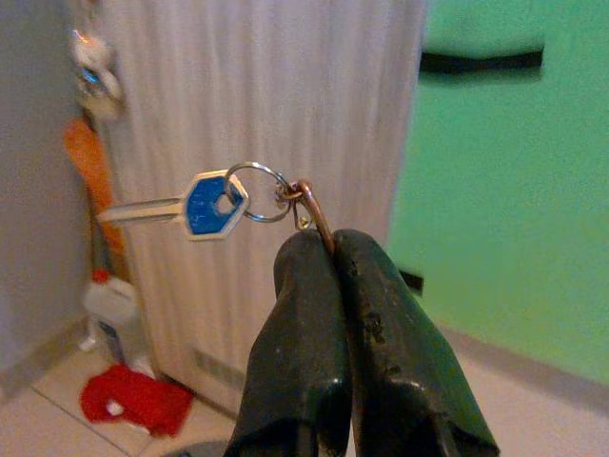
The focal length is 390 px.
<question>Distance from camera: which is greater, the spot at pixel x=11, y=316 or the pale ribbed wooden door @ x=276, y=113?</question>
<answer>The spot at pixel x=11, y=316</answer>
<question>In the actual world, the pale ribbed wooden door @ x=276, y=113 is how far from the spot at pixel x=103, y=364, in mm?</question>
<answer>Around 863 mm</answer>
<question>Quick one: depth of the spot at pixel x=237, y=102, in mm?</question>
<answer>Around 436 mm</answer>
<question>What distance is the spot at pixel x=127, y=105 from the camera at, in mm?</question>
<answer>Around 525 mm</answer>
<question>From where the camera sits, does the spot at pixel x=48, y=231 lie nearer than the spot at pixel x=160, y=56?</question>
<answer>No</answer>
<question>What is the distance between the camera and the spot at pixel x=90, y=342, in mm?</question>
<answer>Around 943 mm</answer>
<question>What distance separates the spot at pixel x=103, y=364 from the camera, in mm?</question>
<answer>Around 960 mm</answer>
